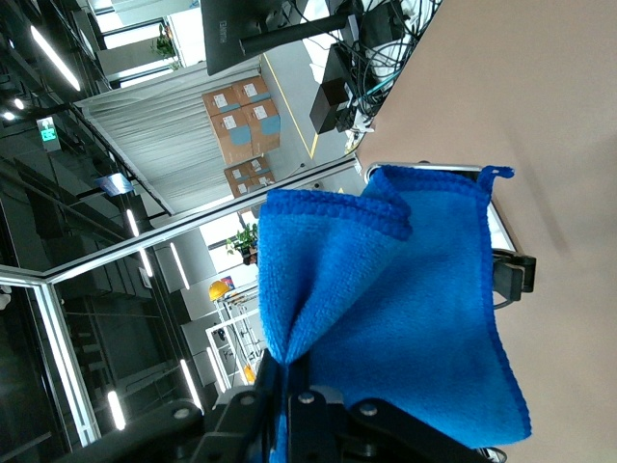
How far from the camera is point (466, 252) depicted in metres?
0.168

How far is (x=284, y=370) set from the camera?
144 mm

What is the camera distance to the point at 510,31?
595 mm

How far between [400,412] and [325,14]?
1.229 m

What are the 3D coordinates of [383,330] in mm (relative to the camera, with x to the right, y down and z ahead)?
(31, 42, 159)

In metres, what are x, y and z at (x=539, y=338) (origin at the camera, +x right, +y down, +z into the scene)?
(0.495, 0.228, 0.801)

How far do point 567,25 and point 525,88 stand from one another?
0.108 meters

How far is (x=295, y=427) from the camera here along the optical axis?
0.321 ft

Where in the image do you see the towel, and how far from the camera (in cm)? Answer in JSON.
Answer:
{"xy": [395, 319], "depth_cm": 16.0}

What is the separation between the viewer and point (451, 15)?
0.699m

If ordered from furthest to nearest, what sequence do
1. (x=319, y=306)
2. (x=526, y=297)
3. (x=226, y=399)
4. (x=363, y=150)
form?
(x=363, y=150) > (x=526, y=297) > (x=319, y=306) > (x=226, y=399)

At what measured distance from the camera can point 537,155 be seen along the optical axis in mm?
636

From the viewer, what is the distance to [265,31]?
1.050m

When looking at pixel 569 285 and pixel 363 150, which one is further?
pixel 363 150

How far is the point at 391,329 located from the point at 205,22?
3.325ft

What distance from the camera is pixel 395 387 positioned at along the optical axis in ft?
0.506

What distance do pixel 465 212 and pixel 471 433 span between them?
9.4cm

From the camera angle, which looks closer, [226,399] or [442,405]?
[226,399]
